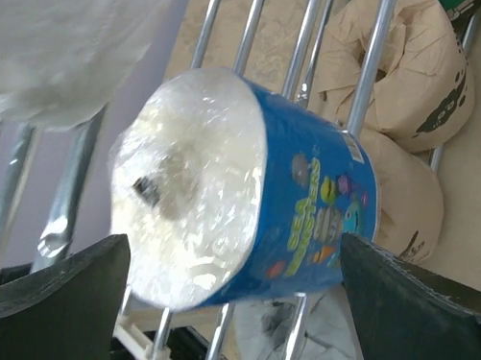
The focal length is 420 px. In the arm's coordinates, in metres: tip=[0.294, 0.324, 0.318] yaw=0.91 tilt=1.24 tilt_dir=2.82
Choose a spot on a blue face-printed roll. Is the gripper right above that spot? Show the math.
Blue face-printed roll: at (246, 184)
Spot straight below the gripper: (278, 243)
Error right in the picture: about -0.004 m
Error up in the picture: about 0.023 m
Picture right, in the arm's axes = (cos(yaw), sin(yaw)) = (cos(0.91), sin(0.91)) = (0.614, 0.790)
Picture up, in the arm's axes = (-sin(yaw), cos(yaw)) = (-0.790, 0.614)
Move = error right * picture right + error up * picture up = -0.004 * (0.614, 0.790) + 0.023 * (-0.790, 0.614) = (-0.021, 0.011) m
Goal = tip + move = (0.294, 0.324) + (-0.021, 0.011) = (0.273, 0.335) m
Distance to move = sqrt((-0.021)^2 + 0.011^2) = 0.024 m
Lined up (within 0.02 m)? 0.024 >= 0.02, so no
